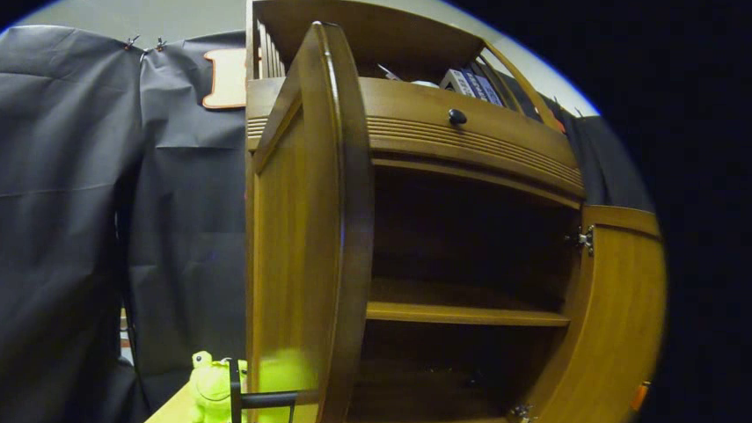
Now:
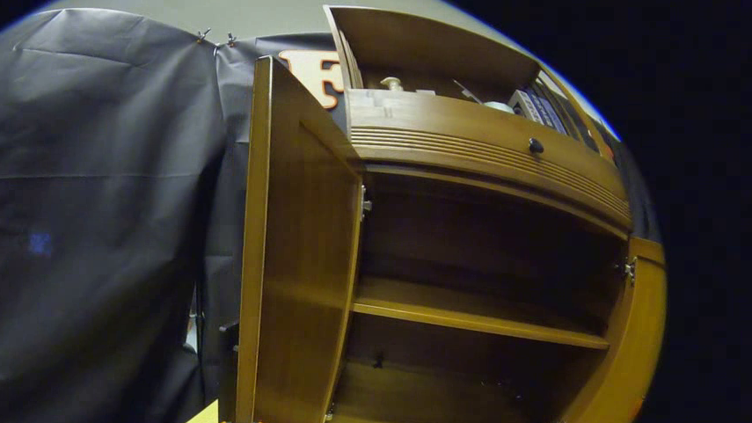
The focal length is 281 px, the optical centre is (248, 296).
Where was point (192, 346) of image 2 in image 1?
[127, 360]
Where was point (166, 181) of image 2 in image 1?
[81, 194]
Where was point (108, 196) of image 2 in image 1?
[23, 214]
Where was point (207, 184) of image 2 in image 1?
[124, 193]
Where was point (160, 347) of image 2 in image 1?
[94, 363]
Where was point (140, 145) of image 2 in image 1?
[54, 159]
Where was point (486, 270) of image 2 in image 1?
[422, 257]
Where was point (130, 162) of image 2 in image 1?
[44, 177]
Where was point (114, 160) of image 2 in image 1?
[29, 177]
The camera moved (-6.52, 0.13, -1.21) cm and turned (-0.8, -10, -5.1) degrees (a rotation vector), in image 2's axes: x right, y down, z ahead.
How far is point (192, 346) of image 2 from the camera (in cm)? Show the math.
Same point in image 1: (127, 360)
Lens distortion: too large to triangulate
Depth by eye ~ 81.6 cm
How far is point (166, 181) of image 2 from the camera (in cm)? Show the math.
Same point in image 1: (81, 194)
Lens distortion: too large to triangulate
Depth by eye ~ 52.5 cm
